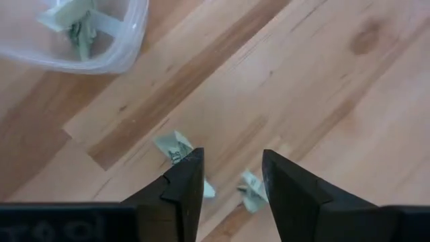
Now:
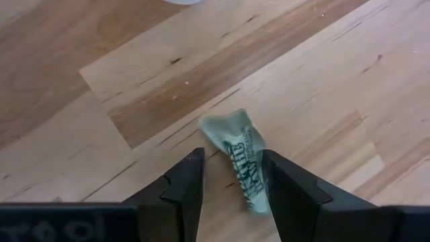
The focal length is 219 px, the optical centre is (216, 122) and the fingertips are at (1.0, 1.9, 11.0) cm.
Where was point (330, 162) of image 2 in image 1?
[248, 155]
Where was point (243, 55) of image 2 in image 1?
[169, 94]
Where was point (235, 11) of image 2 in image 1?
[156, 67]
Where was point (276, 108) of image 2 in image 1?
[199, 125]
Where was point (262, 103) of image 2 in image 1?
[188, 123]
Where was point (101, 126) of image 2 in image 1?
[83, 160]
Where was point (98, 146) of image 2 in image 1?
[83, 173]
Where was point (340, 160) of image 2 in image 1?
[255, 153]
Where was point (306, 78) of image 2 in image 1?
[216, 101]
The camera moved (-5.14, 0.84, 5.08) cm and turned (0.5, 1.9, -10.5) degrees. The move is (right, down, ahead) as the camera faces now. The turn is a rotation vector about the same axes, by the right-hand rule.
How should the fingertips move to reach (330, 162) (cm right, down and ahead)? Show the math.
In image 1: (248, 155)
Lens distortion: small
With the camera's turn undone = (248, 155) rotated by (-0.5, -1.9, 10.5) degrees = (234, 161)
Disparity in x = 234 − 330 = -96 px
Pixels from centre = 234 − 216 = 18 px
Depth = (focal length × move right − pixels from centre × move ahead) / disparity = (219 × (-5.14) − 18 × 5.08) / (-96) = (-1125.66 − 91.44) / (-96) = -1217.1 / (-96) = 12.7 cm
Right of the camera = (x − centre x) × depth / focal length = (330 − 216) × 12.7 / 219 = 6.6 cm
Down from the camera = (y − centre y) × depth / focal length = (162 − 122) × 12.7 / 219 = 2.3 cm
From the fingertips = (right, down, depth) − fingertips = (6.6, 2.3, 12.7) − (1.0, 1.9, 11.0) = (5.6, 0.4, 1.7) cm
Would the fingertips close on that exact spot? no
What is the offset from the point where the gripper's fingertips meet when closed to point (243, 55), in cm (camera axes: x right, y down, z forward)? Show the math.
In image 1: (169, 94)
Lens distortion: small
With the camera's turn undone = (169, 94) rotated by (-0.5, -1.9, 10.5) degrees = (167, 87)
Disparity in x = 167 − 243 = -76 px
Pixels from centre = 167 − 216 = -49 px
Depth = (focal length × move right − pixels from centre × move ahead) / disparity = (219 × (-5.14) − (-49) × 5.08) / (-76) = (-1125.66 − (-248.92)) / (-76) = -876.74 / (-76) = 11.5 cm
Right of the camera = (x − centre x) × depth / focal length = (243 − 216) × 11.5 / 219 = 1.4 cm
Down from the camera = (y − centre y) × depth / focal length = (55 − 122) × 11.5 / 219 = -3.5 cm
From the fingertips = (right, down, depth) − fingertips = (1.4, -3.5, 11.5) − (1.0, 1.9, 11.0) = (0.4, -5.4, 0.5) cm
Would the fingertips close on that exact spot? no
